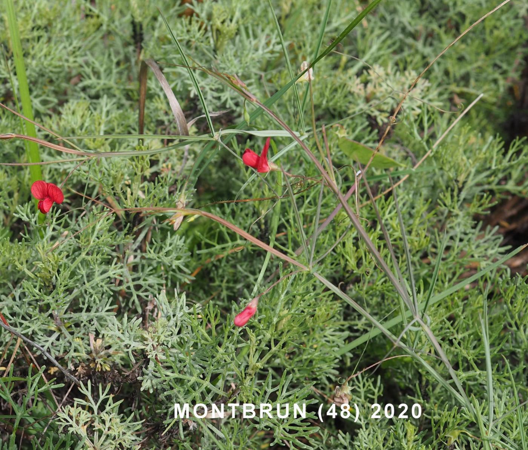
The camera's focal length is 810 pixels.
Please report the distance between the lens and the red pea flower near x=258, y=159. In mm, please. -> 263 mm
Depth reading at the green grass blade near x=488, y=364 (mm)? -> 256 mm
I need the actual distance from the red pea flower near x=258, y=159 to the green grass blade near x=488, y=364, not the on-screen one. In mm, please. -> 97 mm
Which is nearer in depth, point x=484, y=85 or the green leaflet near x=365, y=154? -> the green leaflet near x=365, y=154
Point x=218, y=173 and point x=478, y=16: which of them is farther from the lens? -> point x=478, y=16
Tell me the distance from the viewpoint to point x=205, y=378. In mm, please. -> 276 mm
Determine the distance from point x=484, y=85 to the green leaflet near x=365, y=154. In mm, please. -> 138 mm
